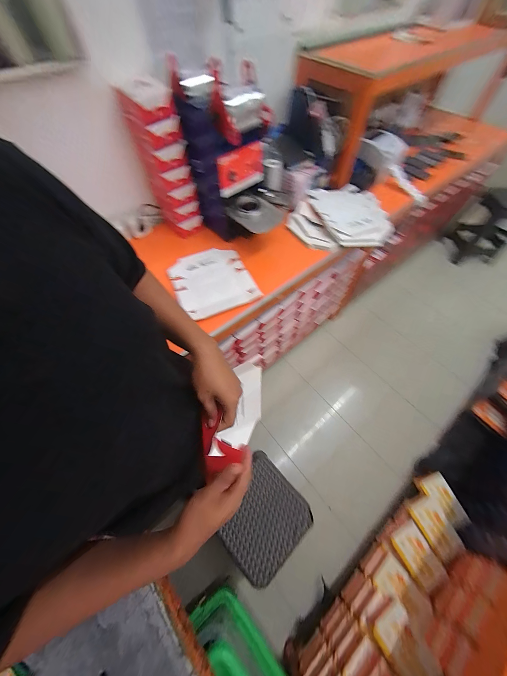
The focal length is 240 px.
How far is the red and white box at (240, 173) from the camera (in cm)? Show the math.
Edges: (262, 142), (221, 196)
Actual size ≈ 25.2 cm
Size in pixels = sqrt((262 - 221)^2 + (196 - 142)^2) = 68 px
Depth = focal length * actual size / size in pixels = 240 * 25.2 / 68 = 88.9 cm
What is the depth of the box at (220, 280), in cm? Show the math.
Edges: (175, 296), (247, 270)
Actual size ≈ 30.8 cm
Size in pixels = sqrt((247 - 175)^2 + (296 - 270)^2) = 77 px
Depth = focal length * actual size / size in pixels = 240 * 30.8 / 77 = 96.0 cm
